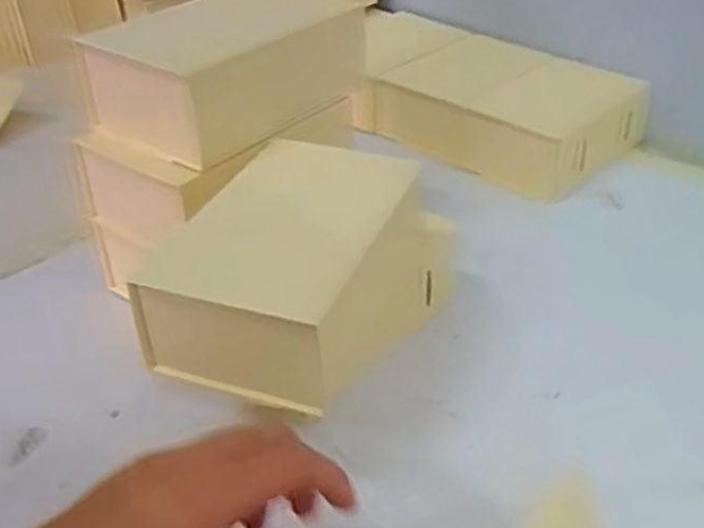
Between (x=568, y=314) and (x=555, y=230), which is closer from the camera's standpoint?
(x=568, y=314)

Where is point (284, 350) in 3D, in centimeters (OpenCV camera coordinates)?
(-3.2, 4.0, 36.3)

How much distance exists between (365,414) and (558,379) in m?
0.128

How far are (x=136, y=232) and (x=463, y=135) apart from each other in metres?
0.318

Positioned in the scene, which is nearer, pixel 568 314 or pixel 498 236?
pixel 568 314

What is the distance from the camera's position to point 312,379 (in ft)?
1.204

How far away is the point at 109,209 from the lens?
513 mm

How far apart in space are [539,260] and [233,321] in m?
0.301

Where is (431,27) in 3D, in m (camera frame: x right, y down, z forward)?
(0.085, -0.254, 0.827)

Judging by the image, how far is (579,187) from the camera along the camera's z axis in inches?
26.34

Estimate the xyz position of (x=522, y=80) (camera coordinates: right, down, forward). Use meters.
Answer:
(0.168, -0.180, 0.755)

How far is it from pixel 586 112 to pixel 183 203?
1.251 feet

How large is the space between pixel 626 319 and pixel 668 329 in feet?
0.091

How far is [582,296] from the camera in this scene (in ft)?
1.806

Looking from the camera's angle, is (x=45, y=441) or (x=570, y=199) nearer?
(x=45, y=441)

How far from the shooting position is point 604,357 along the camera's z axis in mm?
503

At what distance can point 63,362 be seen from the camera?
0.512 meters

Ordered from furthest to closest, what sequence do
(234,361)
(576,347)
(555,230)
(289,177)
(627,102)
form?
(627,102), (555,230), (576,347), (289,177), (234,361)

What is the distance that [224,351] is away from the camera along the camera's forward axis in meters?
0.378

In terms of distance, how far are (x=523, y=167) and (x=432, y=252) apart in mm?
184

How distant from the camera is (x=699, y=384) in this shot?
1.566 feet

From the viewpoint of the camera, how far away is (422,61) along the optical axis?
2.536ft

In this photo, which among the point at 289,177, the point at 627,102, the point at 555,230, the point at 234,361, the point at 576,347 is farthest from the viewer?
the point at 627,102
